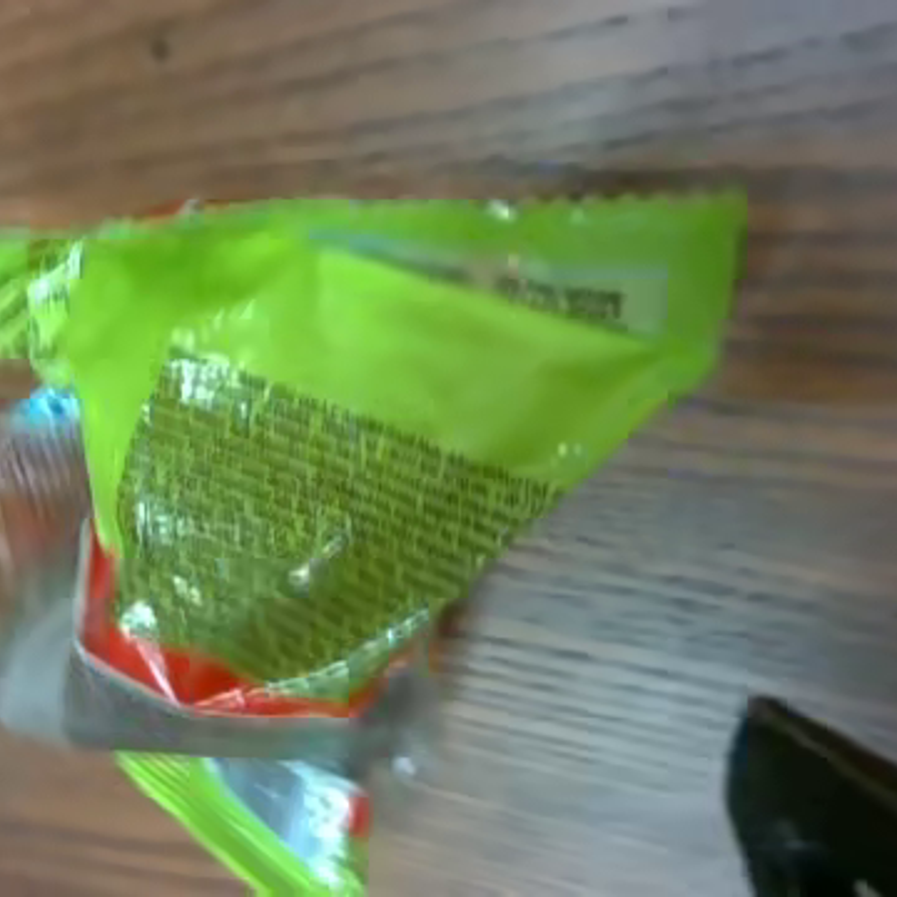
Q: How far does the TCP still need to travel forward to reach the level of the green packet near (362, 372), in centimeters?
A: 2.1 cm.
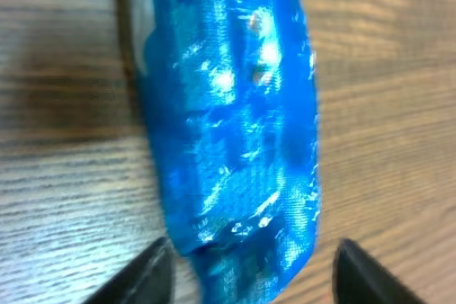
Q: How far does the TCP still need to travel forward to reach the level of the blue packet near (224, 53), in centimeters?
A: 2.7 cm.
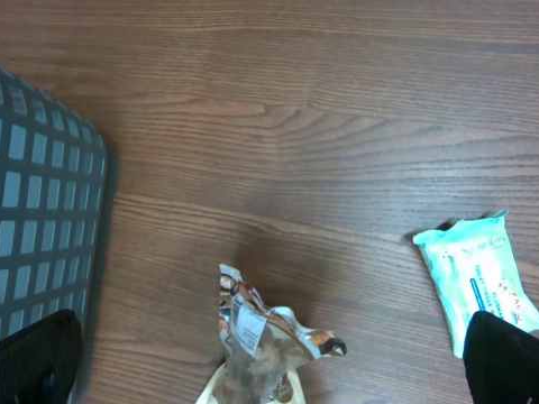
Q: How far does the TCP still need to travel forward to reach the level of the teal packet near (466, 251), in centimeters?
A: 20.3 cm.
